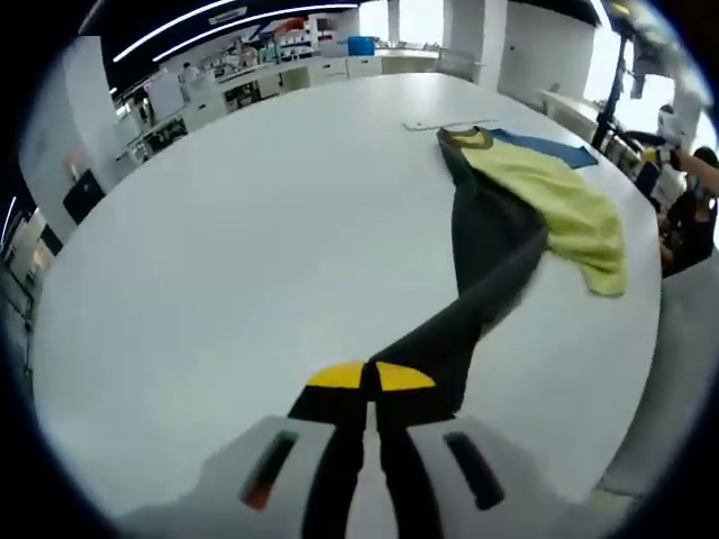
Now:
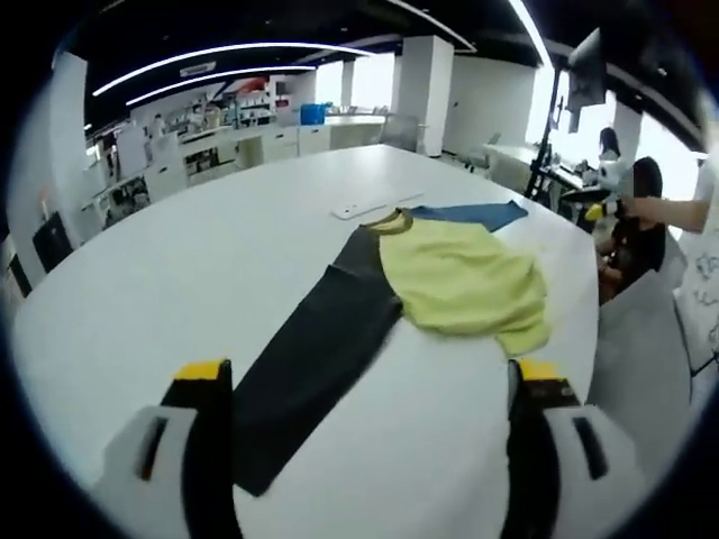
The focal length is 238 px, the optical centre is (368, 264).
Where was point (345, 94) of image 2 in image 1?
[392, 32]
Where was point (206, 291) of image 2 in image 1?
[256, 198]
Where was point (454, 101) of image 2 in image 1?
[510, 45]
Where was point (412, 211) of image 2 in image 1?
[491, 132]
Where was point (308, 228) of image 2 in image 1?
[379, 135]
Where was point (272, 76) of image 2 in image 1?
[311, 15]
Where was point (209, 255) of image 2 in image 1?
[261, 163]
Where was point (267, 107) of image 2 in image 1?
[309, 44]
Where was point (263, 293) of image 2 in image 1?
[331, 196]
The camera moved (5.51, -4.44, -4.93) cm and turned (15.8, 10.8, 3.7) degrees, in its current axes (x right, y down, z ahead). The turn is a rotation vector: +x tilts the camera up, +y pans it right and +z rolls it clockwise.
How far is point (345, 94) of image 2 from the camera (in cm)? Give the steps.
Match in image 1: (392, 32)
Lens distortion: too large to triangulate
Estimated depth ≈ 526.3 cm
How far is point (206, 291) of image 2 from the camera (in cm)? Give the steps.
Match in image 1: (256, 198)
Lens distortion: too large to triangulate
Estimated depth ≈ 31.8 cm
